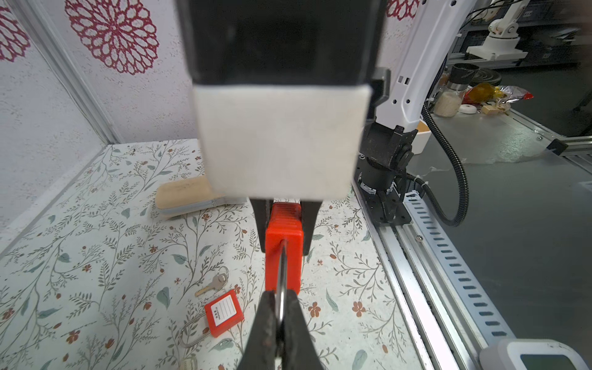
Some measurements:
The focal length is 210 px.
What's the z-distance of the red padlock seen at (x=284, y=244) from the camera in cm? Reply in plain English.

The image puts the red padlock seen at (x=284, y=244) at a depth of 10.8 centimetres.

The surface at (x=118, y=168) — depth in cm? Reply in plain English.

Looking through the camera, the surface at (x=118, y=168) is about 57.4 centimetres away.

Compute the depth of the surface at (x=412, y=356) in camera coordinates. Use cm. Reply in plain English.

The estimated depth of the surface at (x=412, y=356) from the camera is 26.0 centimetres.

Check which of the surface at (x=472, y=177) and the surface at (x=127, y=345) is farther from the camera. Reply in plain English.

Of the two, the surface at (x=472, y=177) and the surface at (x=127, y=345), the farther is the surface at (x=472, y=177).

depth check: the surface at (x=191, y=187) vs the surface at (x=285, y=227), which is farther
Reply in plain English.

Seen from the camera, of the surface at (x=191, y=187) and the surface at (x=285, y=227) the further one is the surface at (x=191, y=187).

